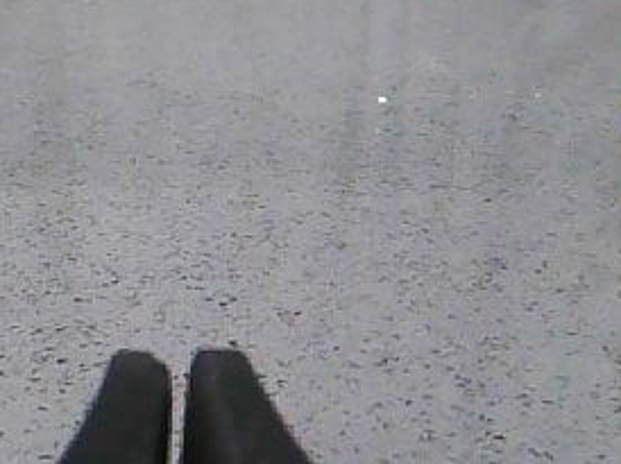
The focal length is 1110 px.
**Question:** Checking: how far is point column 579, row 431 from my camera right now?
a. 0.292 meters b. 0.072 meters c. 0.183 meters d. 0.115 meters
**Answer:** a. 0.292 meters

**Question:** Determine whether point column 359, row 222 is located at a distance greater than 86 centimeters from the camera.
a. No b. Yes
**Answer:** a. No

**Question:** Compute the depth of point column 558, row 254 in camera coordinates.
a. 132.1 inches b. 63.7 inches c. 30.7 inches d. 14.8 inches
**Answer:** d. 14.8 inches

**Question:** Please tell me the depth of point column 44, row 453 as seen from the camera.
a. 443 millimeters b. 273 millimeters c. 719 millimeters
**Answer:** b. 273 millimeters

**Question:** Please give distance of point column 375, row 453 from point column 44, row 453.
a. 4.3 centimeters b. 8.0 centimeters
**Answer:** b. 8.0 centimeters

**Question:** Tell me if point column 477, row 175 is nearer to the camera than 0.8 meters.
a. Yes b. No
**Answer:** a. Yes

